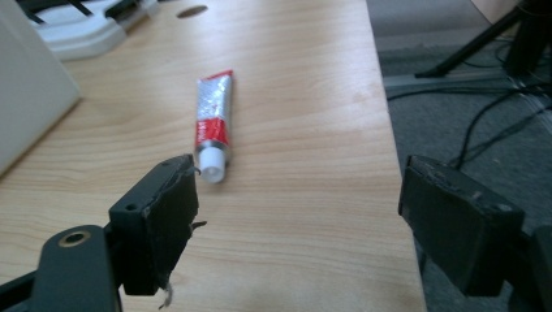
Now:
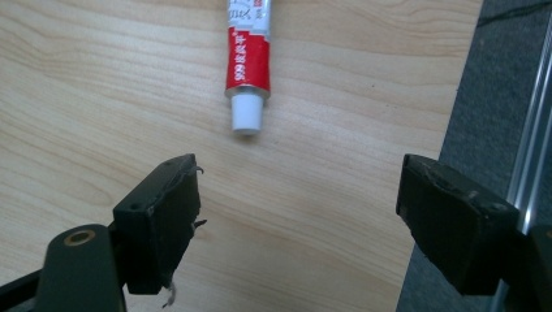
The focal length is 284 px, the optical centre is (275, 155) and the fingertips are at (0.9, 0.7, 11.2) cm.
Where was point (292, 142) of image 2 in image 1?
[257, 182]
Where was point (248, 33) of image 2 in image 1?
[208, 119]
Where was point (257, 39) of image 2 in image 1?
[214, 119]
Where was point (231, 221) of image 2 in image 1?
[207, 259]
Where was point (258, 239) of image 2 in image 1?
[236, 271]
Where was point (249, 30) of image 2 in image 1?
[209, 118]
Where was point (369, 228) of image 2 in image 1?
[353, 230]
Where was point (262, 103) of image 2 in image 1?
[223, 154]
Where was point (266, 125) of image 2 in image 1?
[234, 177]
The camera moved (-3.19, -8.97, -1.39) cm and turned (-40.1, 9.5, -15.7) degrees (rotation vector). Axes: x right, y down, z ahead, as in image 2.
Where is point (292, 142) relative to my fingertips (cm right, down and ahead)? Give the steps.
In image 1: (257, 182)
Lens distortion: small
Corrected for the turn = (257, 182) rotated by (40.1, -9.5, 15.7) degrees = (222, -58)
Shift in y = -58 − 142 = -200 px
Pixels from centre = -58 − 155 = -213 px
Depth = (focal length × move down − pixels from centre × move ahead) / shift = (284 × (-8.97) − (-213) × (-1.39)) / (-200) = (-2547.48 − 296.07) / (-200) = -2843.55 / (-200) = 14.2 cm
Right of the camera = (x − centre x) × depth / focal length = (292 − 275) × 14.2 / 284 = 0.8 cm
Down from the camera = (y − centre y) × depth / focal length = (142 − 155) × 14.2 / 284 = -0.7 cm
From the fingertips = (right, down, depth) − fingertips = (0.8, -0.7, 14.2) − (0.9, 0.7, 11.2) = (-0.1, -1.4, 3.0) cm
Between the fingers? no
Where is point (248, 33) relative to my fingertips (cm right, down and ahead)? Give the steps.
In image 1: (208, 119)
Lens distortion: small
Corrected for the turn = (208, 119) rotated by (40.1, -9.5, 15.7) degrees = (163, -208)
Shift in y = -208 − 33 = -241 px
Pixels from centre = -208 − 155 = -363 px
Depth = (focal length × move down − pixels from centre × move ahead) / shift = (284 × (-8.97) − (-363) × (-1.39)) / (-241) = (-2547.48 − 504.57) / (-241) = -3052.05 / (-241) = 12.7 cm
Right of the camera = (x − centre x) × depth / focal length = (248 − 275) × 12.7 / 284 = -1.2 cm
Down from the camera = (y − centre y) × depth / focal length = (33 − 155) × 12.7 / 284 = -5.5 cm
From the fingertips = (right, down, depth) − fingertips = (-1.2, -5.5, 12.7) − (0.9, 0.7, 11.2) = (-2.1, -6.2, 1.5) cm
Between the fingers? no
